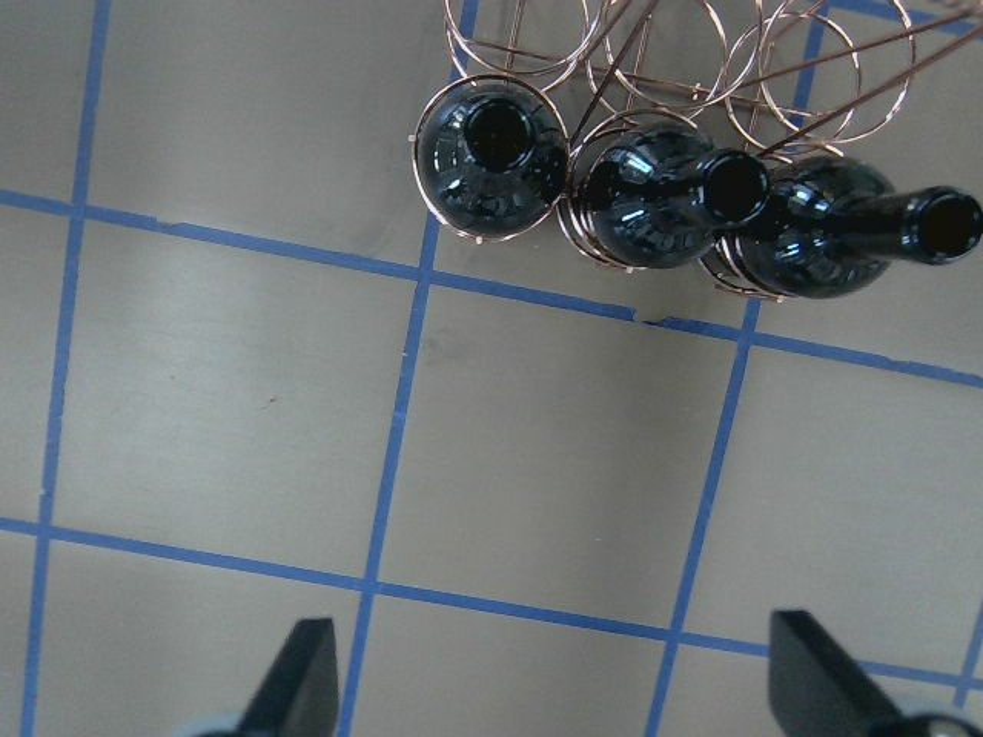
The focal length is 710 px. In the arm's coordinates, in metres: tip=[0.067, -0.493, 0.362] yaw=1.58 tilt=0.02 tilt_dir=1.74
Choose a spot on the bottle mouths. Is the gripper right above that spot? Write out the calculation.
Bottle mouths: pixel (739, 186)
Where the gripper would land: (504, 404)
Offset right in the picture ≈ 0.079 m
Offset up in the picture ≈ 0.114 m
Picture right, in the arm's axes = (cos(yaw), sin(yaw)) = (cos(1.58), sin(1.58)) = (-0.009, 1.000)
Picture up, in the arm's axes = (-sin(yaw), cos(yaw)) = (-1.000, -0.009)
Move = offset right × picture right + offset up × picture up = 0.079 × (-0.009, 1.000) + 0.114 × (-1.000, -0.009) = (-0.115, 0.078) m
Target = tip + move = (0.067, -0.493) + (-0.115, 0.078) = (-0.048, -0.415) m
Length of the move = √((-0.115)² + 0.078²) = 0.139 m
Lined up (within 0.02 m)? 0.139 ≥ 0.02, so no
